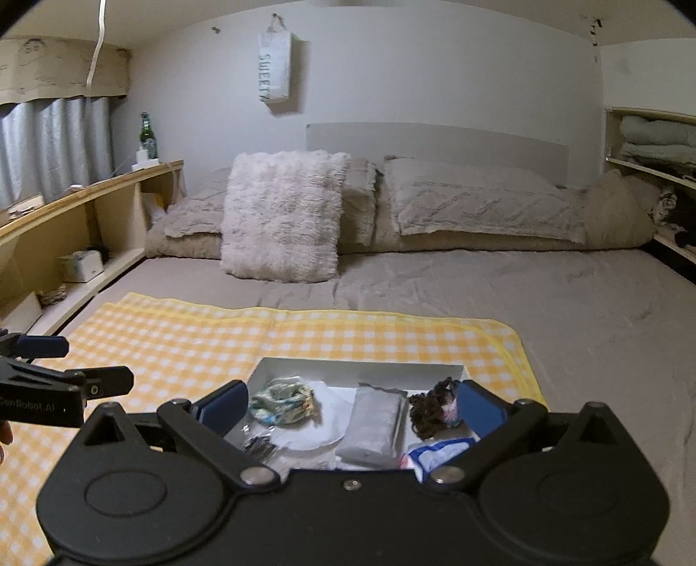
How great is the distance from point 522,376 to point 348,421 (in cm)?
30.5

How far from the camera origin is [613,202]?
0.944 metres

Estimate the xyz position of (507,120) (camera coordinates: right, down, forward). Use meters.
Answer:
(0.636, -0.759, 1.090)

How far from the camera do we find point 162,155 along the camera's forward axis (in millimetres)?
1157

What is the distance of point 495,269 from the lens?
2.809ft

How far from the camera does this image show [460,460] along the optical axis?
2.39 inches

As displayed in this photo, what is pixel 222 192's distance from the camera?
0.961m

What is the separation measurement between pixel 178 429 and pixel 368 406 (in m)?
0.391

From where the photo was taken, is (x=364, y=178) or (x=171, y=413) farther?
(x=364, y=178)

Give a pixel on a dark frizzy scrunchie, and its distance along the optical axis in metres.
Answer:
(431, 414), 0.391 metres

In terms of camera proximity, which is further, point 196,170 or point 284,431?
point 196,170

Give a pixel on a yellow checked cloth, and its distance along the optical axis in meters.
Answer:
(183,344), 0.601 meters

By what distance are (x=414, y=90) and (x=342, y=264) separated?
773 mm

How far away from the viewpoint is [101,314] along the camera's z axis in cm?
64.7

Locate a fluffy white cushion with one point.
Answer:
[283,216]

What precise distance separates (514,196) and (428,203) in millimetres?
317

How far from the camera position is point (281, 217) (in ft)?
2.654

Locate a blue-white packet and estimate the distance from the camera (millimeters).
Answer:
(431, 455), 315 millimeters

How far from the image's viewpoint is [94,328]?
595 mm

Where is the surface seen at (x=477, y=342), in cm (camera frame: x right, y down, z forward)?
(23.2, 7.5, 58.2)

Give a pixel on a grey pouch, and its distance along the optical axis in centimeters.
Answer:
(374, 425), 39.9 centimeters

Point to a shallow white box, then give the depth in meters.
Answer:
(361,368), 0.485 meters

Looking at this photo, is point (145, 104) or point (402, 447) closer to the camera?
point (402, 447)
